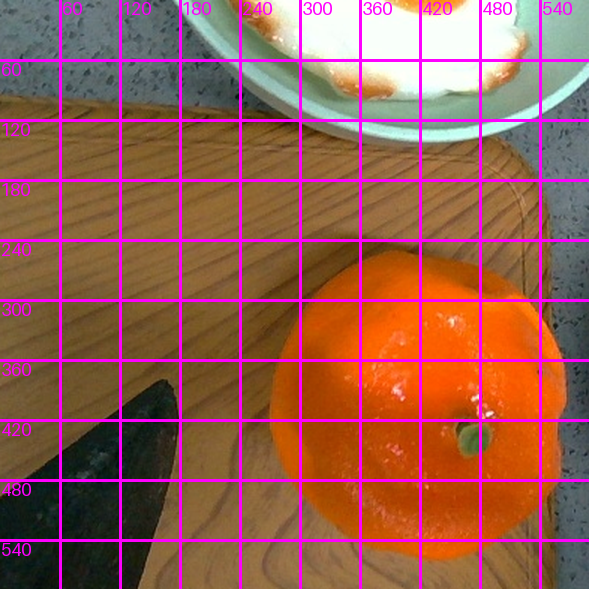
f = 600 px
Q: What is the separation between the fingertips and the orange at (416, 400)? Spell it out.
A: Two centimetres.
